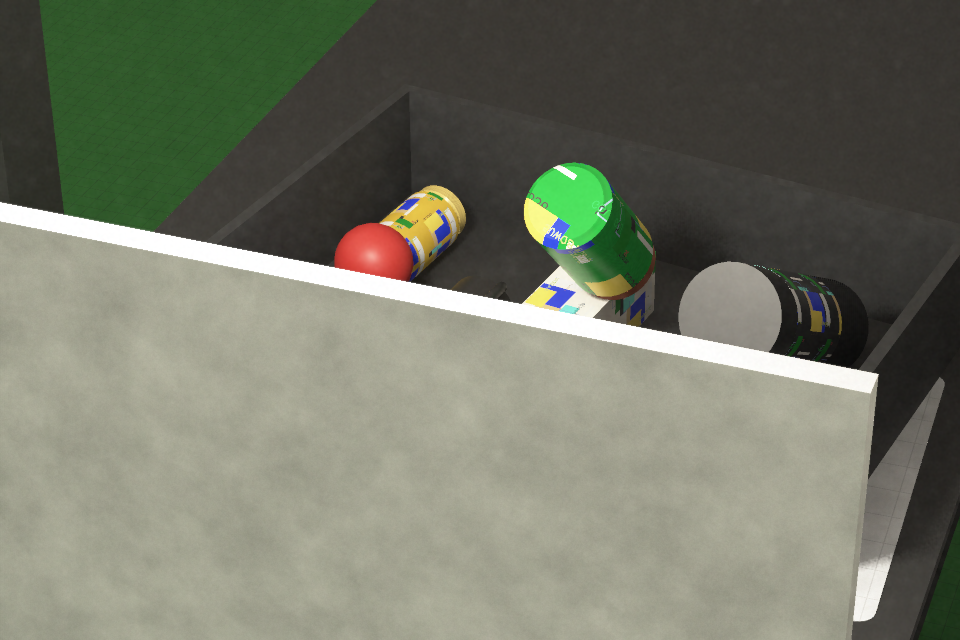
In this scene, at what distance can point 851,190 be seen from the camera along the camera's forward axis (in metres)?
2.42

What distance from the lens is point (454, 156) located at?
236.5 cm

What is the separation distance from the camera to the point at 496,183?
7.726 feet

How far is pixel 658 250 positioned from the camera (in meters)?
2.29

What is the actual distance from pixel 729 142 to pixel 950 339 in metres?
0.46

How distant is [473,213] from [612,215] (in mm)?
404

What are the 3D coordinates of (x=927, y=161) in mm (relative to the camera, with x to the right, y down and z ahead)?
(470, -166, 2473)

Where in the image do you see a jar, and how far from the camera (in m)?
[590,231], 1.986 m

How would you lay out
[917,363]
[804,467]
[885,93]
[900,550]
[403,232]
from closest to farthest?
1. [804,467]
2. [900,550]
3. [917,363]
4. [403,232]
5. [885,93]

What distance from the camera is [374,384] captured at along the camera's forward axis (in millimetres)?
1406

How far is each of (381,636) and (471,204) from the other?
93.0 cm

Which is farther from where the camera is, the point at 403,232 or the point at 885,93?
the point at 885,93

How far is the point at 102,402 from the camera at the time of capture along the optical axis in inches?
58.82

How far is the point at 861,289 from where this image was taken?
220.0 centimetres

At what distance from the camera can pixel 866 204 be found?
2157 millimetres

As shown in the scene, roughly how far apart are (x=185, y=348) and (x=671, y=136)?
116.5cm

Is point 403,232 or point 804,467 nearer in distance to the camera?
point 804,467

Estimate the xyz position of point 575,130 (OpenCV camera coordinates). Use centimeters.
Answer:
(9.2, -18.3, 228.1)
